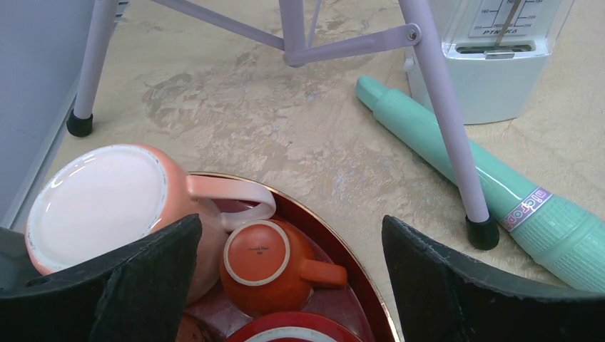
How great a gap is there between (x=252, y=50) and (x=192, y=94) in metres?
0.085

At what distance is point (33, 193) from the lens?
284 millimetres

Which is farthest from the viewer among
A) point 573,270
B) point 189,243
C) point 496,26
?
point 496,26

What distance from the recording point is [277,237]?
0.563 ft

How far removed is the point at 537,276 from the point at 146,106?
0.364 metres

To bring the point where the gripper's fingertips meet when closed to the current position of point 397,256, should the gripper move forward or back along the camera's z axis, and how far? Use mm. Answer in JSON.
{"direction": "back", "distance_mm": 24}

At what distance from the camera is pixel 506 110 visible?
261mm

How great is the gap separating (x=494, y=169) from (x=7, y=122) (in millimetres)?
439

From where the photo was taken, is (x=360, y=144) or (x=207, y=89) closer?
(x=360, y=144)

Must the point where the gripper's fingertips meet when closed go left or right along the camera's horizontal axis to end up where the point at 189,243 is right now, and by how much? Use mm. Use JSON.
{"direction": "left", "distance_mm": 44}

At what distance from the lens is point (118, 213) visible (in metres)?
0.148

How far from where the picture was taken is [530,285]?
70 millimetres

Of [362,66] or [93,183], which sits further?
[362,66]

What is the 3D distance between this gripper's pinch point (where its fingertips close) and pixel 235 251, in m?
0.042

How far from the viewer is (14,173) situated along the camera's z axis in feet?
0.984

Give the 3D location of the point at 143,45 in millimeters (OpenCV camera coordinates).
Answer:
(-196, -154, 363)

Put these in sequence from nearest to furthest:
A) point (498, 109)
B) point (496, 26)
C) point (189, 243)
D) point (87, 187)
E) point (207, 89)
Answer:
point (189, 243) → point (87, 187) → point (496, 26) → point (498, 109) → point (207, 89)

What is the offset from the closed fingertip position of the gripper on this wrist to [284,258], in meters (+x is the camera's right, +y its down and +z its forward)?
(-0.005, 0.022, 0.018)

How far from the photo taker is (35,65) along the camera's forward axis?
1.090 ft

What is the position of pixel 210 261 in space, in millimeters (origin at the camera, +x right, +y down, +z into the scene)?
(-58, 53, 183)

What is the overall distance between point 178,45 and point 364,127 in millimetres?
244

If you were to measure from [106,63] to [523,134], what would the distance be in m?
0.440

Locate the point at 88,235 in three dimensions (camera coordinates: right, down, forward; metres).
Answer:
(-0.104, 0.029, 0.144)

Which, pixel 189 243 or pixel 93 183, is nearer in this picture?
pixel 189 243

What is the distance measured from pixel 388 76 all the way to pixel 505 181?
155mm

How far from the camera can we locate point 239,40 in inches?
13.99

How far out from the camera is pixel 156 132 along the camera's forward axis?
0.293 m
